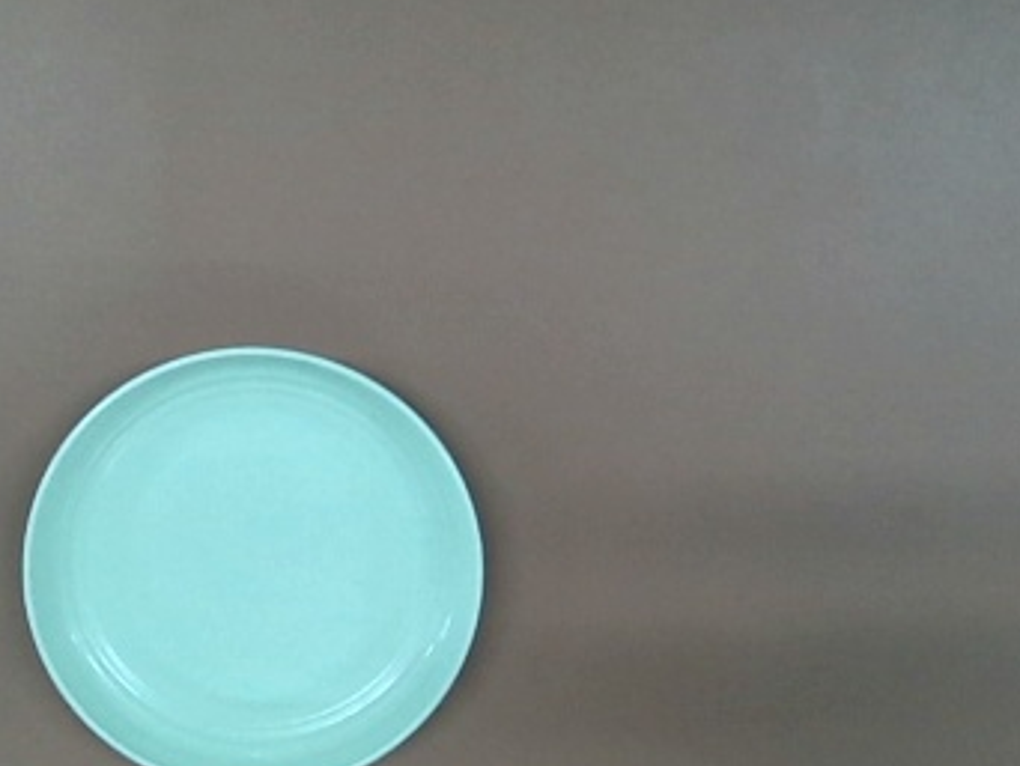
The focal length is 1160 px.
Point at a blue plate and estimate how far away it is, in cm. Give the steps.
Position in the image: (255, 543)
Opposite edges: (25, 570), (481, 570)
Size in pixels = 481 - 25 = 456 px
True size ≈ 19.8 cm
Depth = focal length * true size / size in pixels = 1160 * 19.8 / 456 = 50.4 cm
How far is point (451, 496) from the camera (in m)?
0.500
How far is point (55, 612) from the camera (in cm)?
50.7
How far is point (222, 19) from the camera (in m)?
0.492
